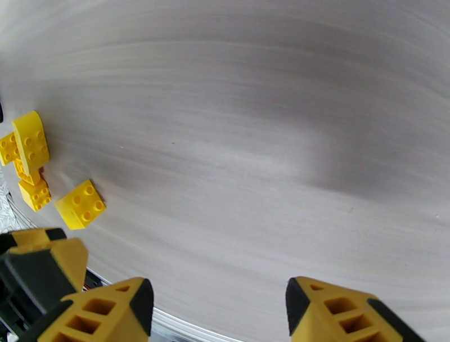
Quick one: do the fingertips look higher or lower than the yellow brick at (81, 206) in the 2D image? The fingertips are lower in the 2D image.
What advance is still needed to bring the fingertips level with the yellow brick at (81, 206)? Looks like 8.4 centimetres.
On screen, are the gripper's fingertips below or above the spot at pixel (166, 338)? The gripper's fingertips appear above the spot at pixel (166, 338) in the image.
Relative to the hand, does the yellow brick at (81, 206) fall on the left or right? For the yellow brick at (81, 206), it's left.
